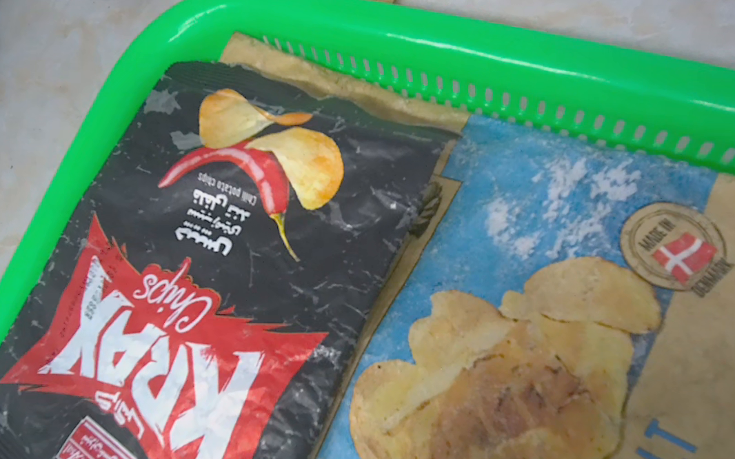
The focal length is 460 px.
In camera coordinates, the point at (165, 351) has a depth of 17.5 centimeters.
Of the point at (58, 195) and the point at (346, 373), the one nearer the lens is the point at (346, 373).
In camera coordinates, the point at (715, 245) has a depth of 14.6 centimeters.
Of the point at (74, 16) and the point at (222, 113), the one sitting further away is the point at (74, 16).
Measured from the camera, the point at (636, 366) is 13.8 centimeters away.
